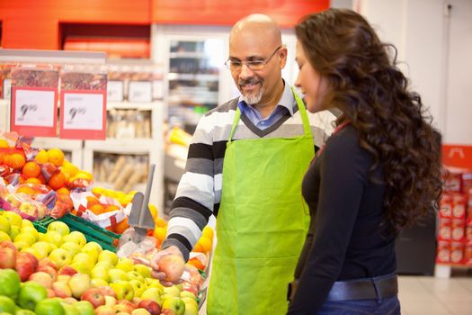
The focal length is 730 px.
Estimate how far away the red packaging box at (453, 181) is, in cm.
734.4
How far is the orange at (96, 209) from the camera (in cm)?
335.9
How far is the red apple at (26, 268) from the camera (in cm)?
214.8
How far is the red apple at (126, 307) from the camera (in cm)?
218.9
